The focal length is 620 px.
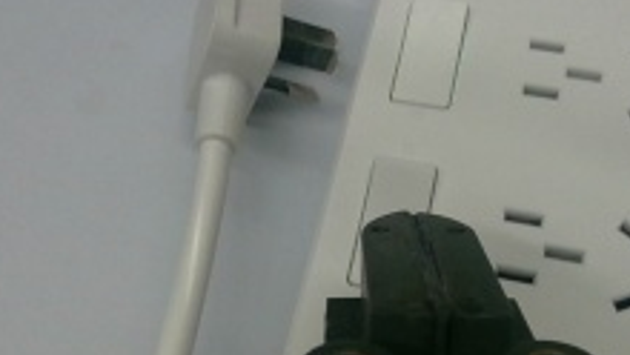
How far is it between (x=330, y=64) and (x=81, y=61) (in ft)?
0.26

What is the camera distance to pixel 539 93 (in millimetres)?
142

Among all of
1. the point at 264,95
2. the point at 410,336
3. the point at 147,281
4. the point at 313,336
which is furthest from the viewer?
the point at 264,95

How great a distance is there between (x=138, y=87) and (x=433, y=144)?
0.09m

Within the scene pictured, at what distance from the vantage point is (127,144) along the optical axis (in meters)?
0.18

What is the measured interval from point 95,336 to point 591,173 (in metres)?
0.12

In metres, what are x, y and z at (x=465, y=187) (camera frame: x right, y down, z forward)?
(0.032, 0.002, 0.132)

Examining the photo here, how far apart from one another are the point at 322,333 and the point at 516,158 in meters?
0.06

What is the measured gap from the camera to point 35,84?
0.629ft

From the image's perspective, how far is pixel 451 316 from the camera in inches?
2.93

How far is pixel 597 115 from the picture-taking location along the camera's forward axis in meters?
0.14

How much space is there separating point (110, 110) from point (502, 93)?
0.360 ft

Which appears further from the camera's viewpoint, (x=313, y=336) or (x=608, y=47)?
(x=608, y=47)

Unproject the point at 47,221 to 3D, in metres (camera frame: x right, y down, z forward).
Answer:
(-0.071, 0.012, 0.170)

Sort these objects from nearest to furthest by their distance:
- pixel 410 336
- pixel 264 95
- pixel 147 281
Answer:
1. pixel 410 336
2. pixel 147 281
3. pixel 264 95

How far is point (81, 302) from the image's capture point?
15.8 centimetres

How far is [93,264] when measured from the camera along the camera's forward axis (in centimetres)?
16.2

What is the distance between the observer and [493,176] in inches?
5.23

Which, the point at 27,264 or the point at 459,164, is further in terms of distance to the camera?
the point at 27,264

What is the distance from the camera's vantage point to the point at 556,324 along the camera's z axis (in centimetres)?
11.6

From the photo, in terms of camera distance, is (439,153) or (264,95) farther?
(264,95)

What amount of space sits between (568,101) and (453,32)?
32 mm

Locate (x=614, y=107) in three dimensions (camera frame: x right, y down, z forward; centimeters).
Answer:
(6.8, -1.6, 13.8)
